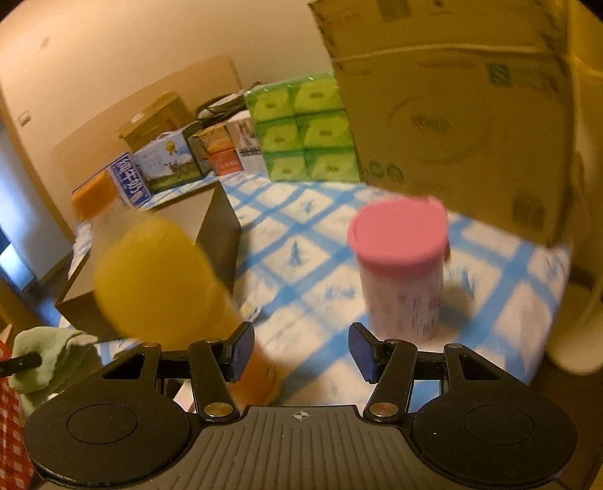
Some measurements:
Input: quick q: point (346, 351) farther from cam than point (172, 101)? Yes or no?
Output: No.
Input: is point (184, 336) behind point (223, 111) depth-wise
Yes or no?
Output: No.
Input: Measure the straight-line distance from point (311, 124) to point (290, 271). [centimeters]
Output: I get 34.1 centimeters.
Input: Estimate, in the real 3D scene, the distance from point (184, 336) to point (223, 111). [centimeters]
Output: Close to 153.7 centimeters.
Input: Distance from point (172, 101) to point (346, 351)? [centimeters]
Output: Best guess: 167.7 centimeters.
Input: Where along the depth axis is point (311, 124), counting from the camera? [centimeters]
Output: Roughly 56.3 centimeters from the viewpoint.
